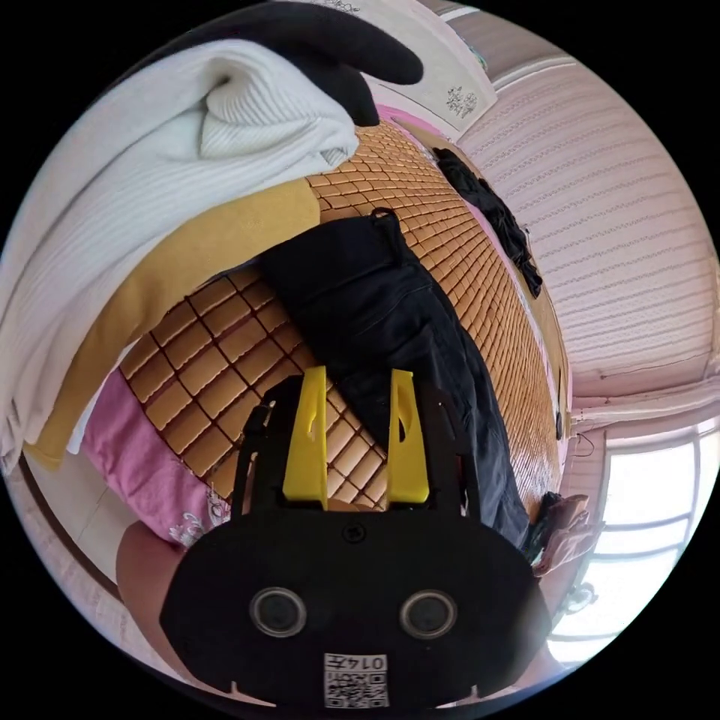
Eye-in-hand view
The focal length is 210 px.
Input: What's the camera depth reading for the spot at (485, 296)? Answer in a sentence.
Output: The image puts the spot at (485, 296) at a depth of 43.3 cm.
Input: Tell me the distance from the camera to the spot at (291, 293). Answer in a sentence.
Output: The spot at (291, 293) is at a depth of 17.9 cm.
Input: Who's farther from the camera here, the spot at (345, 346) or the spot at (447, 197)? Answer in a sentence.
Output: Of the spot at (345, 346) and the spot at (447, 197), the one with the larger depth is the spot at (447, 197).
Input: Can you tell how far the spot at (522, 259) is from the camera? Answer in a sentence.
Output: Measured from the camera, the spot at (522, 259) is 72.0 cm away.
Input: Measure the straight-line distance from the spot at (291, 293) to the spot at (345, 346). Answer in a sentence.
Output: The actual distance between the spot at (291, 293) and the spot at (345, 346) is close to 7.0 cm.
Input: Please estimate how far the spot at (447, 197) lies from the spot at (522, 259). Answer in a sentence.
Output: A string stretched from the spot at (447, 197) to the spot at (522, 259) would measure 55.6 cm.
